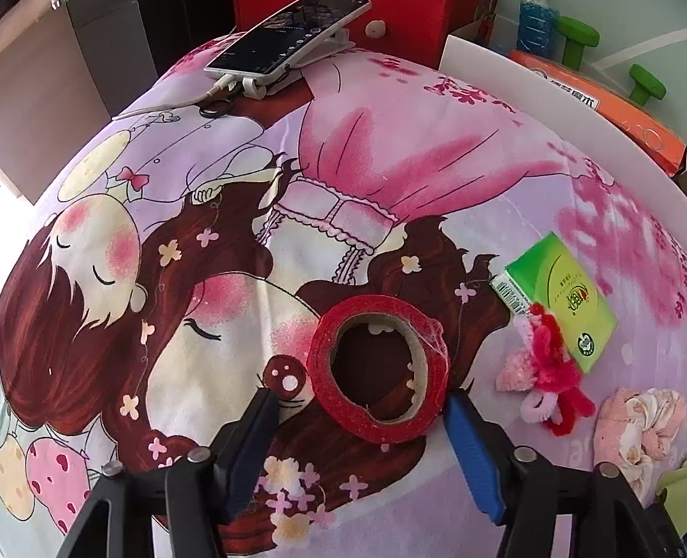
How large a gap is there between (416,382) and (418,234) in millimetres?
74

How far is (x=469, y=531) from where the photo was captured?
0.090 meters

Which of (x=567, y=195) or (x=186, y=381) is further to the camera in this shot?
(x=567, y=195)

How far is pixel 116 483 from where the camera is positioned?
53 millimetres

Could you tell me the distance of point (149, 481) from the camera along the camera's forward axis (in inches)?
2.39

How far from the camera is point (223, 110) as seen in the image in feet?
0.620

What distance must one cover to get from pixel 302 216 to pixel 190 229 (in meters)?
0.058

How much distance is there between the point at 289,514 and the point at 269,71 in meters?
0.267

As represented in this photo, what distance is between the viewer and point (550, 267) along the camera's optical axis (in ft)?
0.409

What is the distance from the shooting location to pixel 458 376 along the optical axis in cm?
12.2

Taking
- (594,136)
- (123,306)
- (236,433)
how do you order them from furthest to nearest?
(594,136)
(123,306)
(236,433)

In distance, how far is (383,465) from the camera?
0.105 m

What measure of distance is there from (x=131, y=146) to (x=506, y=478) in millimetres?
252

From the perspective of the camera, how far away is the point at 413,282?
0.462 ft

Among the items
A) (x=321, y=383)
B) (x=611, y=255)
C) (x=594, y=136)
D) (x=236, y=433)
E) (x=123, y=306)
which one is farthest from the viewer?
(x=594, y=136)

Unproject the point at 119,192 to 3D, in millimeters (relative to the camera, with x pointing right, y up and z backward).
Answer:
(-131, 54, -143)

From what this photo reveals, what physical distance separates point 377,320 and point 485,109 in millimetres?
216

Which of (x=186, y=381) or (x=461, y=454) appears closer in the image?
(x=461, y=454)

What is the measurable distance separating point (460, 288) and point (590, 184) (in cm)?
17.7

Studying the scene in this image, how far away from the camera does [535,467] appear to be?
2.34 inches

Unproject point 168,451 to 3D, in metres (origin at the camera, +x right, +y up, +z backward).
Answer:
(-0.077, -0.071, -0.103)

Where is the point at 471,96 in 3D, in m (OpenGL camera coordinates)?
(0.109, 0.166, -0.226)

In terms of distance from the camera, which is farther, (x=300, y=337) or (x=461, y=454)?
(x=300, y=337)
